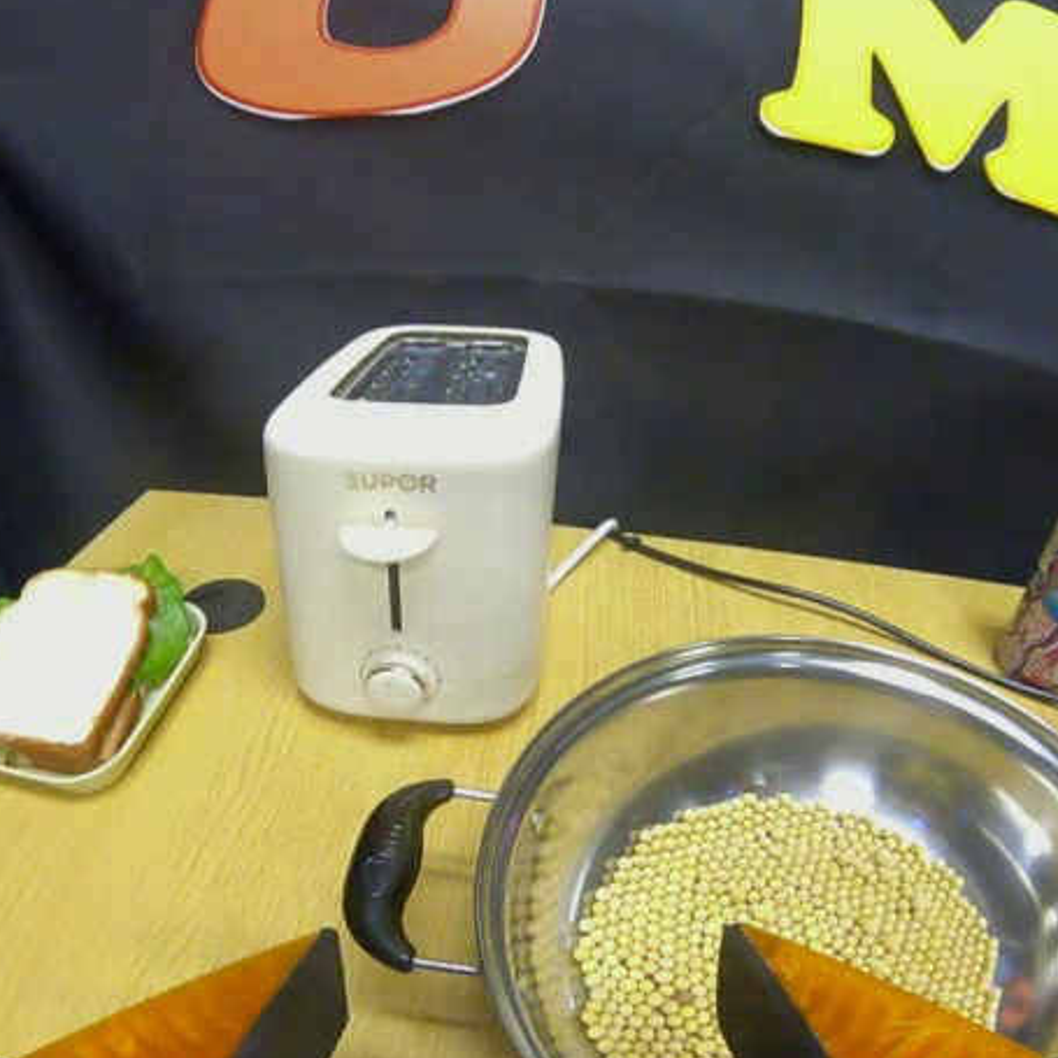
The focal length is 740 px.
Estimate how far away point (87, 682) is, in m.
0.28
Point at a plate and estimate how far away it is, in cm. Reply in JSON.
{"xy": [70, 782], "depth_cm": 26.0}
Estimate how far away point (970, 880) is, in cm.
26.4
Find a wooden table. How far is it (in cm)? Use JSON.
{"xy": [47, 891], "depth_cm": 23.2}
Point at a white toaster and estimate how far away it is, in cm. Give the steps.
Pixel: (415, 526)
Edges: (273, 515), (549, 529)
Size in the image = √((549 - 273)² + (529 - 515)²) = 276 px
Actual size ≈ 10.9 cm
Depth = focal length · actual size / size in the image = 740 · 10.9 / 276 = 29.2 cm
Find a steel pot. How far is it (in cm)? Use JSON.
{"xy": [842, 728], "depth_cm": 30.0}
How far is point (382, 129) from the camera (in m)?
0.41
